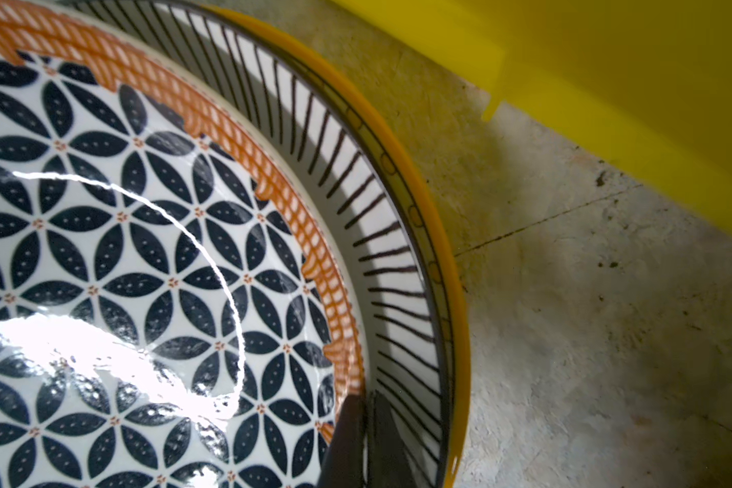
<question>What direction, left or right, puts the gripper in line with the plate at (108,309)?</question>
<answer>For alignment with the plate at (108,309), the direction of travel is left.</answer>
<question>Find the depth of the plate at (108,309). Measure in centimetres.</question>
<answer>The plate at (108,309) has a depth from the camera of 12.7 centimetres.</answer>
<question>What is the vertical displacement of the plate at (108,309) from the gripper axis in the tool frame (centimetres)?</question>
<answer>Seen from the wrist camera, the plate at (108,309) sits off the gripper axis vertically, at 0.2 centimetres up.</answer>
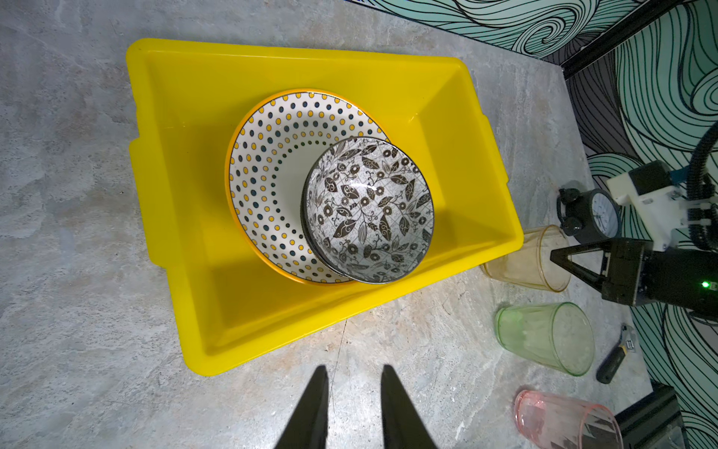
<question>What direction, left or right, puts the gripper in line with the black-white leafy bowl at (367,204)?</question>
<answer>For alignment with the black-white leafy bowl at (367,204), the direction of travel is right.</answer>
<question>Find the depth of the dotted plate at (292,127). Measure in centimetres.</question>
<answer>The dotted plate at (292,127) has a depth from the camera of 28.9 centimetres.</answer>
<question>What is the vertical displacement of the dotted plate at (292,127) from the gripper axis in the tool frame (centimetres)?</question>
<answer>Seen from the wrist camera, the dotted plate at (292,127) sits off the gripper axis vertically, at 5.7 centimetres up.</answer>
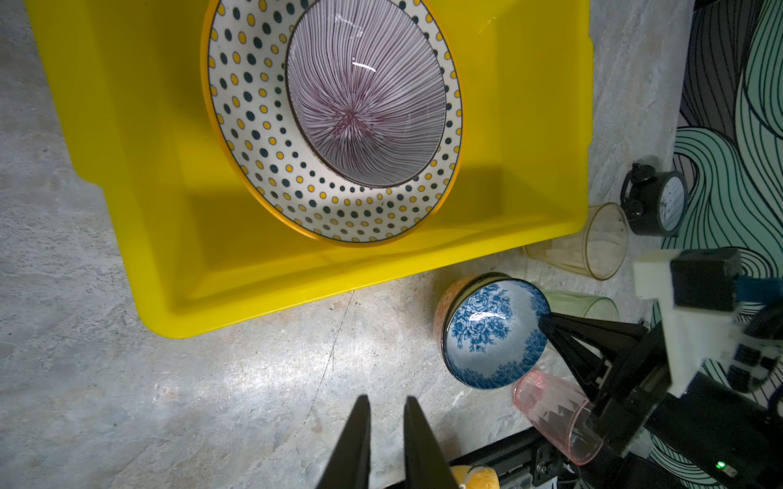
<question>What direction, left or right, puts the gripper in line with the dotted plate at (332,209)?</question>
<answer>For alignment with the dotted plate at (332,209), the direction of travel is left.</answer>
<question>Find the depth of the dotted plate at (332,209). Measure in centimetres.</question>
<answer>The dotted plate at (332,209) has a depth from the camera of 22.8 centimetres.</answer>
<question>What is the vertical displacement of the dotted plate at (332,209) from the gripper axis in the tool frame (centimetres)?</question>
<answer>Seen from the wrist camera, the dotted plate at (332,209) sits off the gripper axis vertically, at 1.5 centimetres up.</answer>
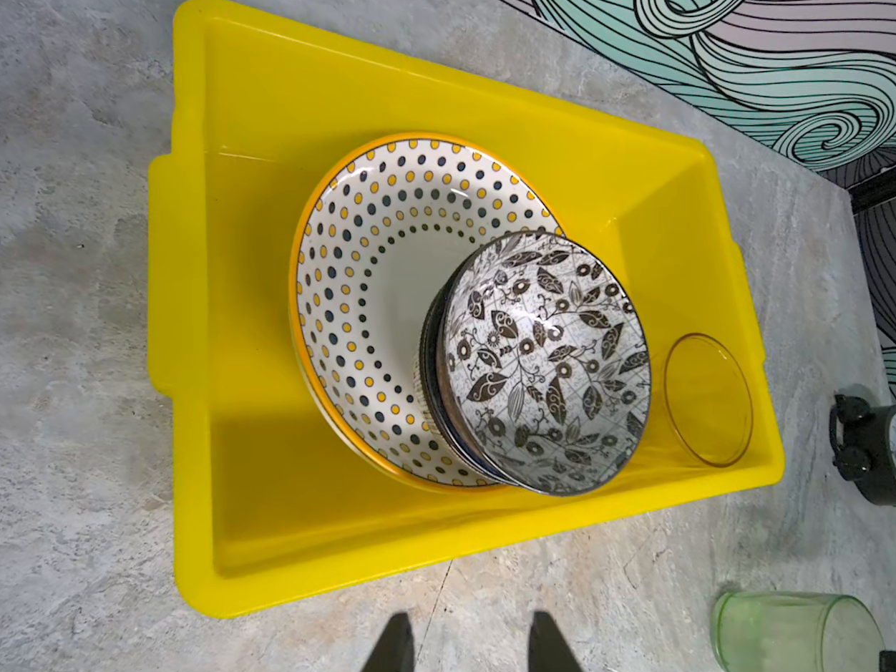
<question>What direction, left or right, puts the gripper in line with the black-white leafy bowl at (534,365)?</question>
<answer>For alignment with the black-white leafy bowl at (534,365), the direction of travel is right.</answer>
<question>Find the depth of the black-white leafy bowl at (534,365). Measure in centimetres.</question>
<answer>The black-white leafy bowl at (534,365) has a depth from the camera of 27.5 centimetres.</answer>
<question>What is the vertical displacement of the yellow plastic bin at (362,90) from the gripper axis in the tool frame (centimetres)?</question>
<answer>Seen from the wrist camera, the yellow plastic bin at (362,90) sits off the gripper axis vertically, at 9.0 centimetres up.</answer>
